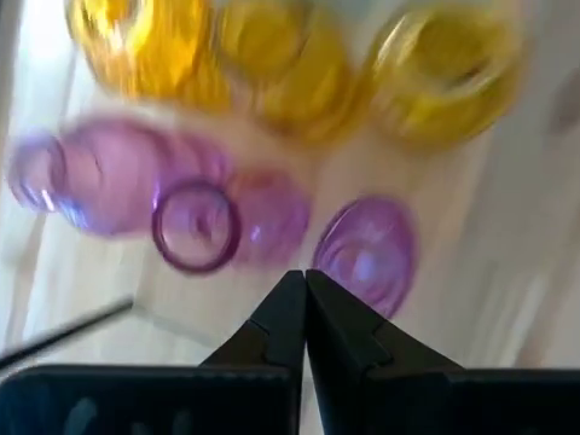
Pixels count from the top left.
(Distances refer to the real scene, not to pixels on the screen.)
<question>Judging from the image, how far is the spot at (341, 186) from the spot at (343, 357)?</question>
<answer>18 cm</answer>
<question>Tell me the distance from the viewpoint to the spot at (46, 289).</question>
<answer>36 cm</answer>
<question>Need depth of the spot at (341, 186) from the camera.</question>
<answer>24 cm</answer>
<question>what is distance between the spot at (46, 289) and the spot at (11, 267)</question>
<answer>5 cm</answer>
